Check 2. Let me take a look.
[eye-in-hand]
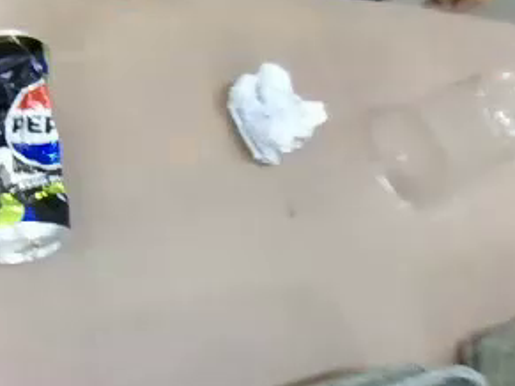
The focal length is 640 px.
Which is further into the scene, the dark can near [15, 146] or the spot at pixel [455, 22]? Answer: spot at pixel [455, 22]
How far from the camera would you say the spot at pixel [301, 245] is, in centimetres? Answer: 42.0
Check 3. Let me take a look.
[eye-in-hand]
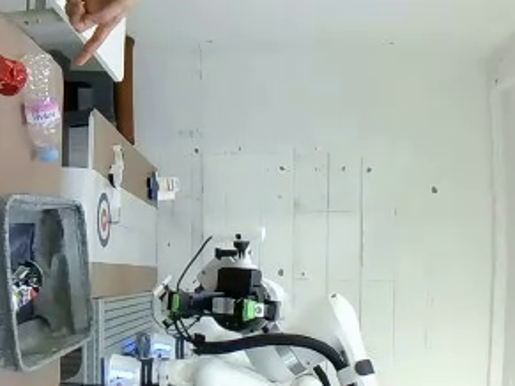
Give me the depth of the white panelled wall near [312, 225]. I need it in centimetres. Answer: 366.7
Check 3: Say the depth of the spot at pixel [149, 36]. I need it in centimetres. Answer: 373.3
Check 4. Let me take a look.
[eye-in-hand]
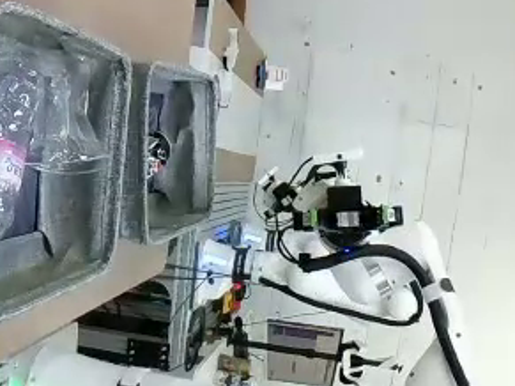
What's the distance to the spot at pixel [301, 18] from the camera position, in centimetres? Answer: 364.4
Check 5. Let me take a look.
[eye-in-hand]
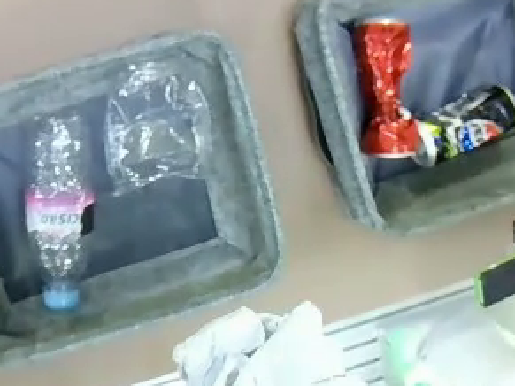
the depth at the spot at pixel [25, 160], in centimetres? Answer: 53.9
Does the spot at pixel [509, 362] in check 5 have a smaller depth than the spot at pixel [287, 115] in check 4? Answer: Yes.
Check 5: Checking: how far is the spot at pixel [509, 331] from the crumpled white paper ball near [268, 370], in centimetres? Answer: 80.8
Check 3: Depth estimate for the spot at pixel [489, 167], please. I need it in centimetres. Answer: 373.3
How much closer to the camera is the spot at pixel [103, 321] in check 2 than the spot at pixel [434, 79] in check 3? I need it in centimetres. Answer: 347.6
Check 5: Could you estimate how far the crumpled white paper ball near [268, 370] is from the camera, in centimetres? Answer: 14.3
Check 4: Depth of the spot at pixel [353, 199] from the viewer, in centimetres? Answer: 92.4
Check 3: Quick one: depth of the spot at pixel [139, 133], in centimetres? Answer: 376.7
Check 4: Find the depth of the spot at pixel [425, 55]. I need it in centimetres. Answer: 354.4
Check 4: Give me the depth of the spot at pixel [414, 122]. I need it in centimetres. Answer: 355.1
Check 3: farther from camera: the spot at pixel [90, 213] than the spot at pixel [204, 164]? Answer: No.
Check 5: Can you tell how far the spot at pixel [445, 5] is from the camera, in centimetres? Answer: 61.6
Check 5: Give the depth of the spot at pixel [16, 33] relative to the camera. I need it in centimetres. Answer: 52.5
